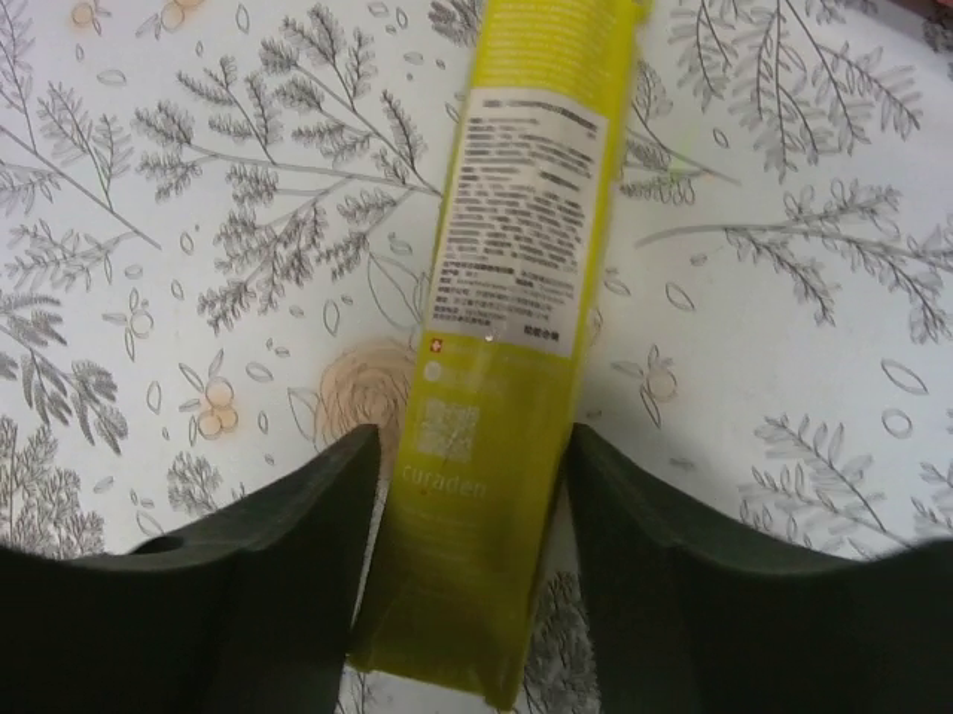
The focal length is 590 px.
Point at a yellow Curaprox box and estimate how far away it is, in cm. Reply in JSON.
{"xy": [444, 618], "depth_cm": 11.5}
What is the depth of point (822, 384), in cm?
14.3
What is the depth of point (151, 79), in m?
0.194
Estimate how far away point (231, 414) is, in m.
0.174
